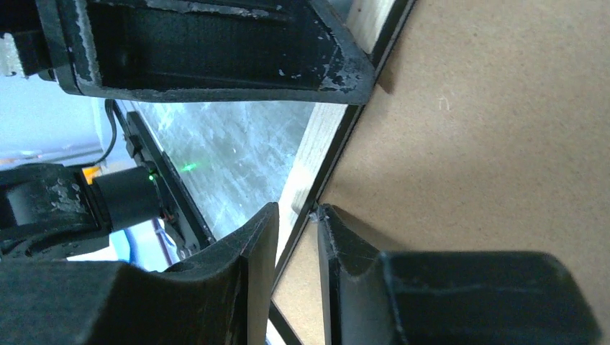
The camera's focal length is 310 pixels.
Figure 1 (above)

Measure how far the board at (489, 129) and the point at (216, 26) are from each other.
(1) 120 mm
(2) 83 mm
(2)
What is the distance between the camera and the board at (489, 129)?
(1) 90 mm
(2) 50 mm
(1)
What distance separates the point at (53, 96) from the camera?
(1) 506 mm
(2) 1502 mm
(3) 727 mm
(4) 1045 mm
(1)
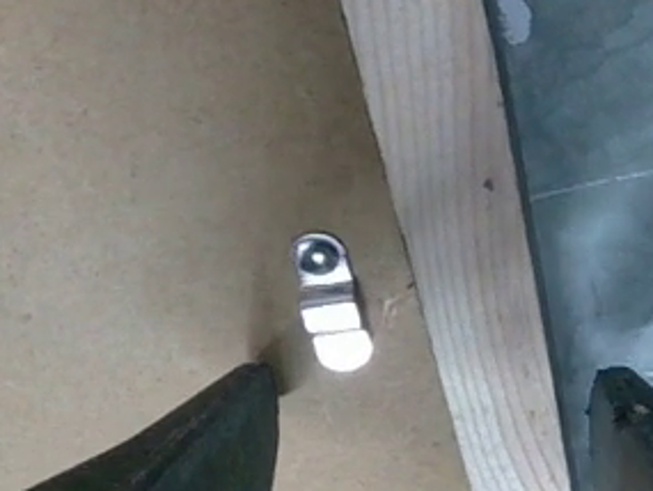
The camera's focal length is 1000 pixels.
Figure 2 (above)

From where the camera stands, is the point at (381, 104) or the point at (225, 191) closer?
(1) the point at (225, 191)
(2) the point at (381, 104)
(2)
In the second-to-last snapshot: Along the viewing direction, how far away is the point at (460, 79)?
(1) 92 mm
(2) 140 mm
(1)
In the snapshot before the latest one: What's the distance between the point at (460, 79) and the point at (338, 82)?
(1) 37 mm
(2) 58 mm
(1)
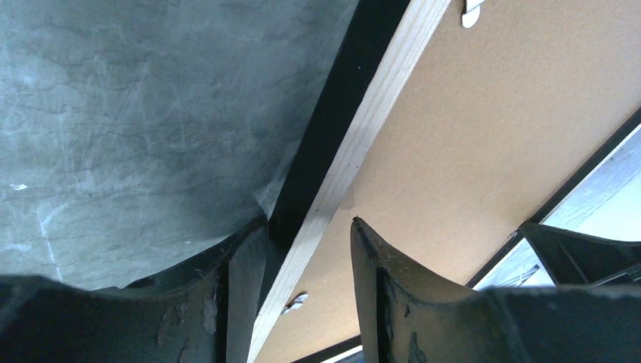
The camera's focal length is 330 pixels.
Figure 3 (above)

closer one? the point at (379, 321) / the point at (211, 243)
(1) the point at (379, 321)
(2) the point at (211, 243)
(1)
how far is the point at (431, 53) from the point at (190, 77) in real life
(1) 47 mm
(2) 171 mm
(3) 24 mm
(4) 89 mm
(4)
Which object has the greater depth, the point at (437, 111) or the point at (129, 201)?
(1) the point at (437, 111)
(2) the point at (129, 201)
(1)
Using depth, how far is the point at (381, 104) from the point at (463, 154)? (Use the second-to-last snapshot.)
12 mm.
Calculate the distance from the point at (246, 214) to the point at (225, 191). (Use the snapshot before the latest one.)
5 mm.
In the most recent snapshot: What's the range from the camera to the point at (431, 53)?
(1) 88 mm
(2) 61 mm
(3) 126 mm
(3)
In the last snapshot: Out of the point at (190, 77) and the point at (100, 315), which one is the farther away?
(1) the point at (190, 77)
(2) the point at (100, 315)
(1)
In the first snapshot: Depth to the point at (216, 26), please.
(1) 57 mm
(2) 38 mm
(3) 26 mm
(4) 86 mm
(4)
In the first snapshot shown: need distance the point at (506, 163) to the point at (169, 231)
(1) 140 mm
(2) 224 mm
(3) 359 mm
(3)
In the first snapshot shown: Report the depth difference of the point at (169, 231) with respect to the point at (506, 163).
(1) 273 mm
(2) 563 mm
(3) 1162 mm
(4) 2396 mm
(1)
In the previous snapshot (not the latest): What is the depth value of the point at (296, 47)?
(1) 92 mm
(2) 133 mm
(2)
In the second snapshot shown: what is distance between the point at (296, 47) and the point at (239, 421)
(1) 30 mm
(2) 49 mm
(2)
